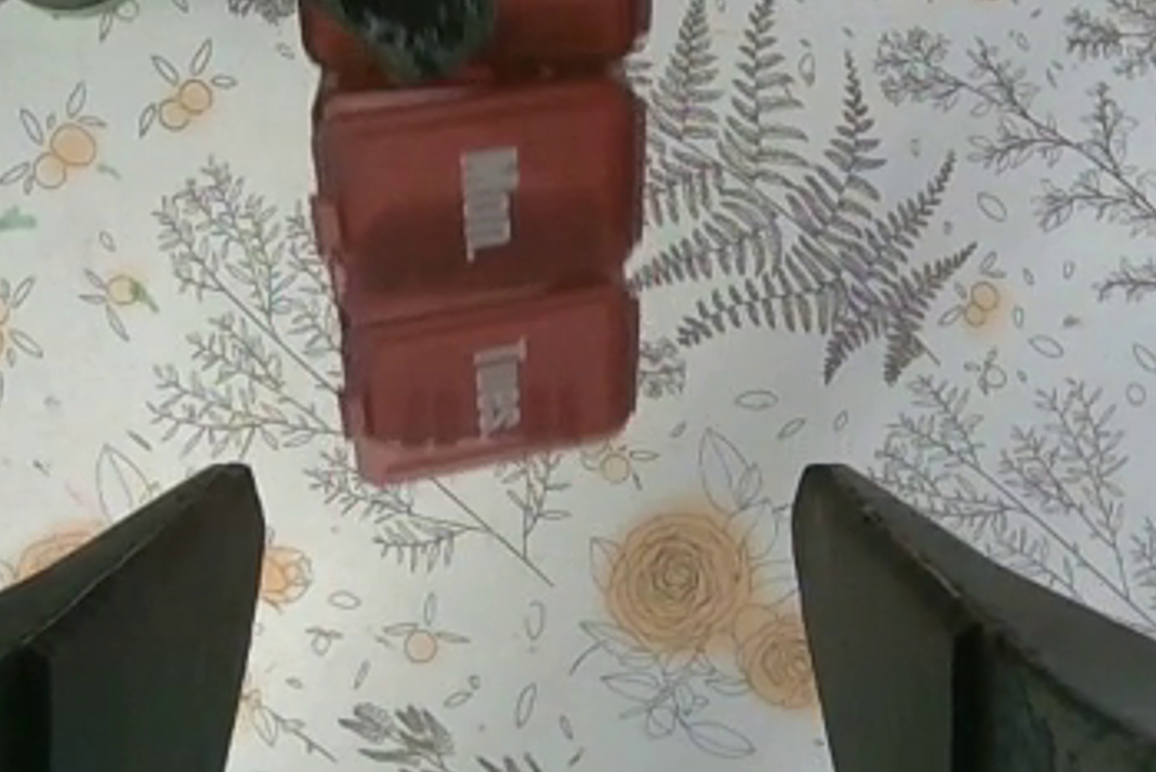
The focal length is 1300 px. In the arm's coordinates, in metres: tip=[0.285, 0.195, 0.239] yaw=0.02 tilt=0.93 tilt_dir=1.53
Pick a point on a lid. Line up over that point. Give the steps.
Lid: at (448, 392)
Going straight down, the gripper lands at: (503, 486)
Error right in the image ~ -0.008 m
Error up in the image ~ 0.012 m
Image right, in the arm's axes = (cos(yaw), sin(yaw)) = (cos(0.02), sin(0.02)) = (1.000, 0.020)
Image up, in the arm's axes = (-sin(yaw), cos(yaw)) = (-0.020, 1.000)
Move = error right * image right + error up * image up = -0.008 * (1.000, 0.020) + 0.012 * (-0.020, 1.000) = (-0.008, 0.012) m
Target = tip + move = (0.285, 0.195) + (-0.008, 0.012) = (0.277, 0.207) m
Length of the move = sqrt((-0.008)**2 + 0.012**2) = 0.014 m
Lined up before moving (within 0.02 m)? 0.014 < 0.02, so yes
